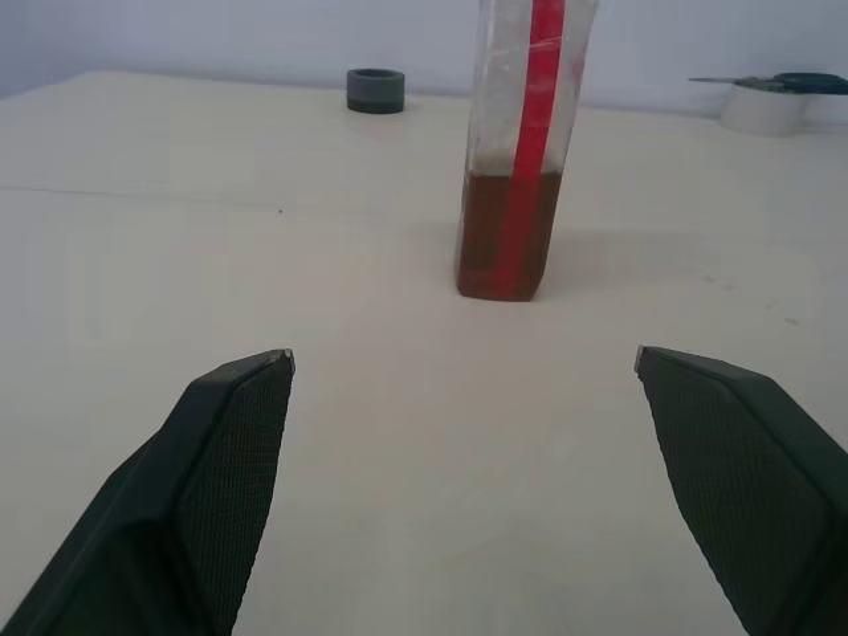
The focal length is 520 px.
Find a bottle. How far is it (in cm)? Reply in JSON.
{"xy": [531, 40], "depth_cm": 19.9}
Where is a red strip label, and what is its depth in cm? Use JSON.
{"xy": [513, 228], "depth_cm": 24.2}
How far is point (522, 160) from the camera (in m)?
0.225
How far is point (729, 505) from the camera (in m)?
0.074
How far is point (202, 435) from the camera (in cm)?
6.6
